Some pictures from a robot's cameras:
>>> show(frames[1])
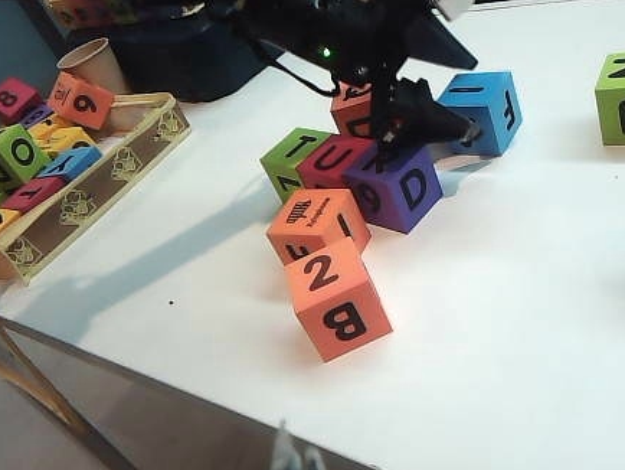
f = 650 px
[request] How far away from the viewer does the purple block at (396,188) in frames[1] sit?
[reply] about 47.9 cm
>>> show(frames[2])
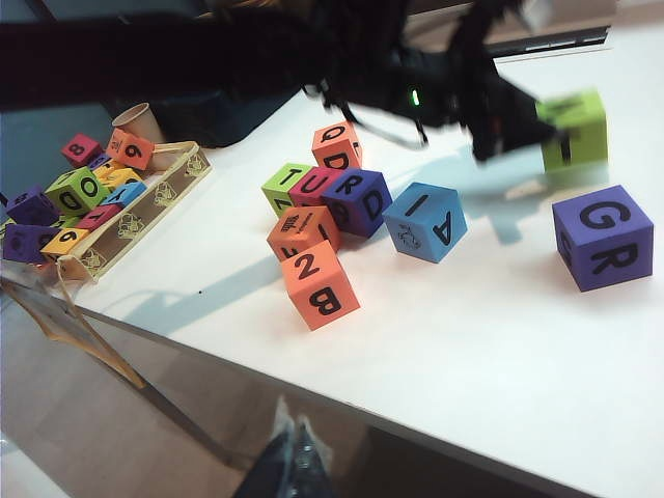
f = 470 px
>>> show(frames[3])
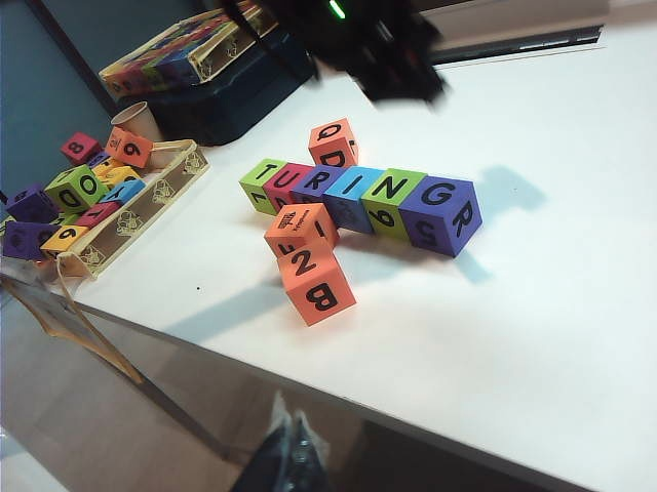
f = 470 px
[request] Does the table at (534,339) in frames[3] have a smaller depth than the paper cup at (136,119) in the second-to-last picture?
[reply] yep
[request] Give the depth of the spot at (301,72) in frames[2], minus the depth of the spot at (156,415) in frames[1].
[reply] -131.9 cm
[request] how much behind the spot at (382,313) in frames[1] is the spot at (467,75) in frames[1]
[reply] about 12.3 cm
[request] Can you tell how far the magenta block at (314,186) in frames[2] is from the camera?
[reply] about 52.1 cm
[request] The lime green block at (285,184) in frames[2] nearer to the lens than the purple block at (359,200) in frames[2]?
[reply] nope
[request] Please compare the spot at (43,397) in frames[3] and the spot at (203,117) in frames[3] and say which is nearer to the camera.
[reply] the spot at (203,117) in frames[3]
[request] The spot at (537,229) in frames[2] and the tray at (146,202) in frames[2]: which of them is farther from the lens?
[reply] the tray at (146,202) in frames[2]
